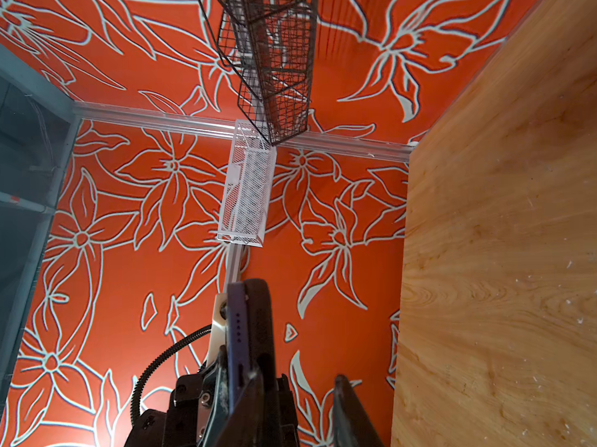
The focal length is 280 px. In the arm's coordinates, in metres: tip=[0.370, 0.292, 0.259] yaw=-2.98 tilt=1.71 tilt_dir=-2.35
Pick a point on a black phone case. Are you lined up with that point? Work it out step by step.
Black phone case: at (261, 317)
Where the gripper would land if it went straight down: right of the picture
Offset right in the picture ≈ 0.021 m (measured in the arm's xy plane; from this camera angle, the point appears left of the landing spot)
Offset up in the picture ≈ 0.009 m
Picture right, in the arm's axes = (cos(yaw), sin(yaw)) = (cos(-2.98), sin(-2.98)) = (-0.987, -0.161)
Picture up, in the arm's axes = (-sin(yaw), cos(yaw)) = (0.161, -0.987)
Move = offset right · picture right + offset up · picture up = 0.021 · (-0.987, -0.161) + 0.009 · (0.161, -0.987) = (-0.019, -0.012) m
New position = tip + move = (0.370, 0.292) + (-0.019, -0.012) = (0.351, 0.280) m
Length of the move = √((-0.019)² + (-0.012)²) = 0.022 m
Lined up (within 0.02 m)? 0.022 ≥ 0.02, so no
